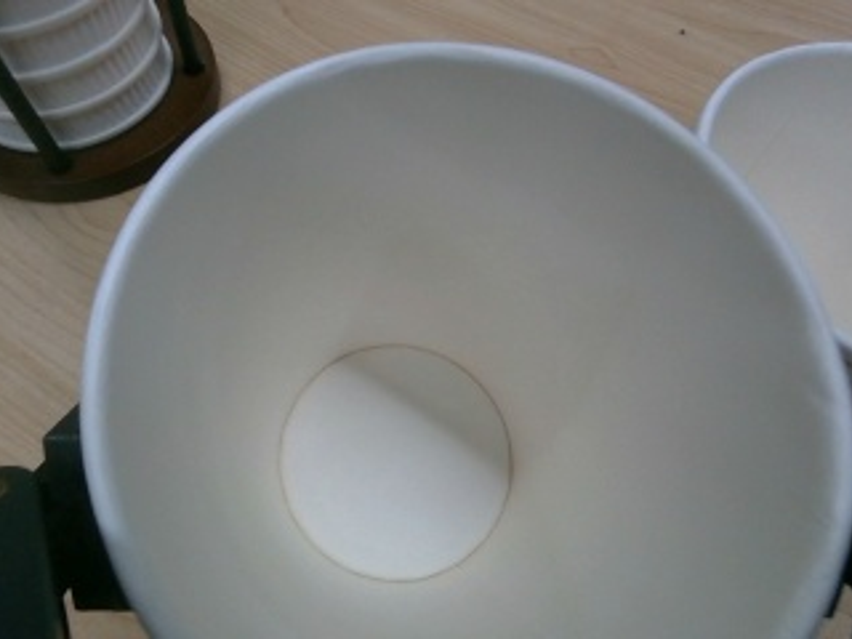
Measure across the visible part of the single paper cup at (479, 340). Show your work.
Actual size: about 7.9 cm
Edges: (89, 340), (832, 340)
Size in pixels = 832 - 89 = 743 px
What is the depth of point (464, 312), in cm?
11.0
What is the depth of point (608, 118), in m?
0.066
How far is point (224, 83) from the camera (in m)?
0.240
